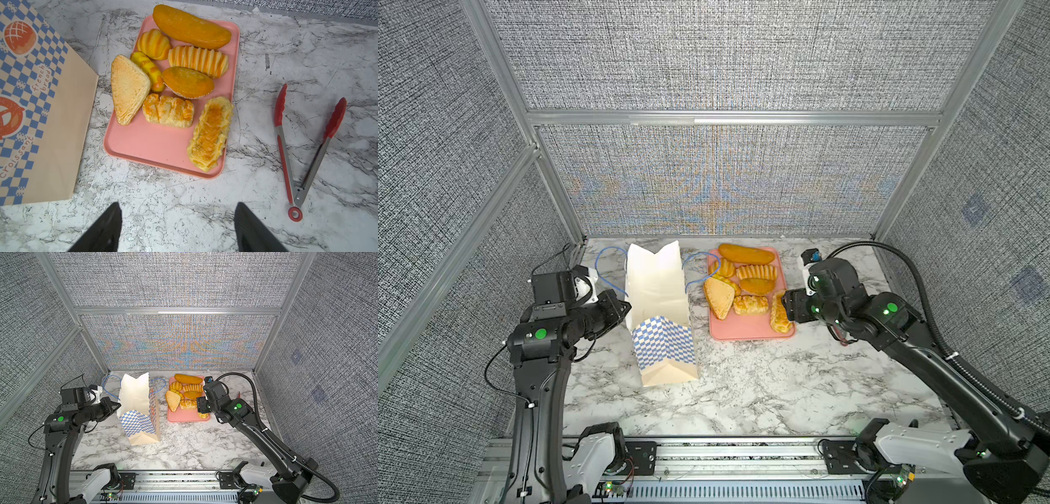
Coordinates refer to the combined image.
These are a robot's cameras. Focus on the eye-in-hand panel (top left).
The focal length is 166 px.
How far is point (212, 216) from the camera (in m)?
0.322
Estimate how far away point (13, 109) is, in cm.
24.6
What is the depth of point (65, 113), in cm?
33.5
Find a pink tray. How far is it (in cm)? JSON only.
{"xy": [153, 149], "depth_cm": 36.7}
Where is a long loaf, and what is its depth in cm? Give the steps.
Location: (191, 27)
Edges: (152, 15), (228, 43)
Apparent span = sqrt((228 - 152)^2 + (43 - 15)^2) = 81 px
True span: about 19.7 cm
Distance = focal length * true span / apparent span = 166 * 19.7 / 81 = 40.4 cm
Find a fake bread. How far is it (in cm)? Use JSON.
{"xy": [188, 82], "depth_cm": 35.0}
